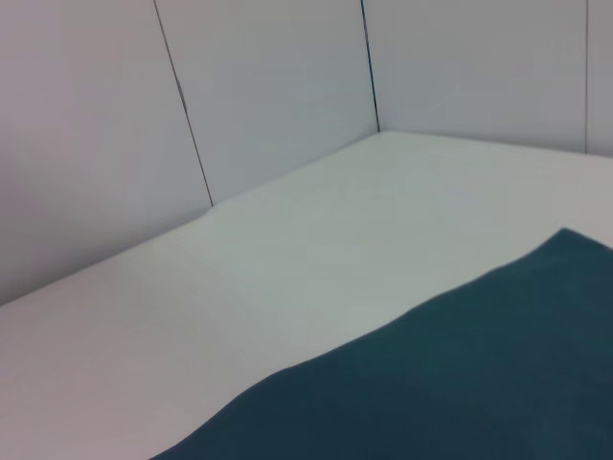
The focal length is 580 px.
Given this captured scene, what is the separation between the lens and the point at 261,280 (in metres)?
0.669

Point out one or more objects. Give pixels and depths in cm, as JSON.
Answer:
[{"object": "walls", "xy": [269, 97], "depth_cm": 93.9}]

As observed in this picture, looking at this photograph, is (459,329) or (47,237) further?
(47,237)

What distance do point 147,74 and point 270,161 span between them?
0.251 m

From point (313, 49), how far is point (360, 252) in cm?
44.1

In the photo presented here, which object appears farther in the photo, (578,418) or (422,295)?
(422,295)

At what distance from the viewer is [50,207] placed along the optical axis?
2.526ft

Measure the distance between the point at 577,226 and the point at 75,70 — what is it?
2.063 feet

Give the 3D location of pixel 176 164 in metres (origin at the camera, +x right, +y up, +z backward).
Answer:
(-0.182, 0.102, -0.864)

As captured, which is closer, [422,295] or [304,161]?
[422,295]

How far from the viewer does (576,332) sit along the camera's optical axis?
480mm

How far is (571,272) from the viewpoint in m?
0.559

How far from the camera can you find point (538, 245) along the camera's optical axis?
24.52 inches

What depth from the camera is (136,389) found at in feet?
1.733

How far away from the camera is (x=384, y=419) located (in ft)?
1.418

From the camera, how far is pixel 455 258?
63.2 cm

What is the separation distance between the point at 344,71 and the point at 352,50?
40 mm

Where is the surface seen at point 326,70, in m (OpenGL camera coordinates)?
(0.045, 0.279, -1.001)
